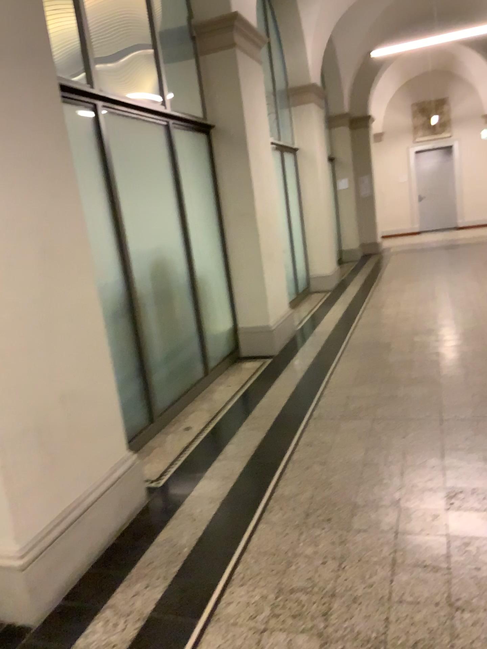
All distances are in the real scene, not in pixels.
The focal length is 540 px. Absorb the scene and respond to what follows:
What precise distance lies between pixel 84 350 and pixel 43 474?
564 millimetres

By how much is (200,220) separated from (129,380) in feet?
5.77

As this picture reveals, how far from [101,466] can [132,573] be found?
1.62 feet

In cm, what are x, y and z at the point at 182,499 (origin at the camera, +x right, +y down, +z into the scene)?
(-31, 93, 277)

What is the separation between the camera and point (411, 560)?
6.84 ft

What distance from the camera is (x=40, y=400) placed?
7.02 ft

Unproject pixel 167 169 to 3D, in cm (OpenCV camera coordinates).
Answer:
(-57, -112, 410)

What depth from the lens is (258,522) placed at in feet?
8.15

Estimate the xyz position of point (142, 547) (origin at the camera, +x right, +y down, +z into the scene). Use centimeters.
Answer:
(-44, 102, 239)

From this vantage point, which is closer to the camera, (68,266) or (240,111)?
(68,266)

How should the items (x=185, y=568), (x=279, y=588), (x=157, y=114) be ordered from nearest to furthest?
1. (x=279, y=588)
2. (x=185, y=568)
3. (x=157, y=114)

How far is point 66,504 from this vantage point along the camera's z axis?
2.23 m

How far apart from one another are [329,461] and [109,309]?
1.56 meters

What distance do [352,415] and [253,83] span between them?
10.5 feet

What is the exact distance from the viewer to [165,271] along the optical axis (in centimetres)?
399

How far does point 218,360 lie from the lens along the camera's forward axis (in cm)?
489

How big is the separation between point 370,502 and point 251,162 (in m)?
3.42

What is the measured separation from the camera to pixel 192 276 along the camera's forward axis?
4434 mm

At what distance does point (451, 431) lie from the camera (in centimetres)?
313

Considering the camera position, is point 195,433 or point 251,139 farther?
point 251,139

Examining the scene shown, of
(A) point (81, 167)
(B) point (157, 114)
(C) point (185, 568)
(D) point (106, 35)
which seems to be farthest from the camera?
(B) point (157, 114)

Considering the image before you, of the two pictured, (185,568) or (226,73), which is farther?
(226,73)

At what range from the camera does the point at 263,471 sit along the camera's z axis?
297 cm
